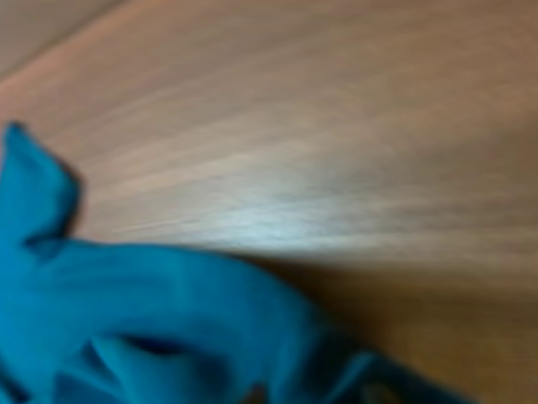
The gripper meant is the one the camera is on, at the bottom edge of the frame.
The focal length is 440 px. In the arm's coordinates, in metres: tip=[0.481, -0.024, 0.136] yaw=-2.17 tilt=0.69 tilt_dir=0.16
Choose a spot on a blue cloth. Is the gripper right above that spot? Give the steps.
Blue cloth: pixel (114, 344)
Where the gripper would land: (471, 323)
Error right in the image ≈ -0.255 m
Error up in the image ≈ -0.033 m
Image right, in the arm's axes = (cos(yaw), sin(yaw)) = (cos(-2.17), sin(-2.17)) = (-0.564, -0.826)
Image up, in the arm's axes = (-sin(yaw), cos(yaw)) = (0.826, -0.564)
Move = error right × image right + error up × image up = -0.255 × (-0.564, -0.826) + (-0.033) × (0.826, -0.564) = (0.117, 0.229) m
New position = tip + move = (0.481, -0.024) + (0.117, 0.229) = (0.598, 0.205) m
Length of the move = √(0.117² + 0.229²) = 0.257 m
Lined up (within 0.02 m)? 0.257 ≥ 0.02, so no
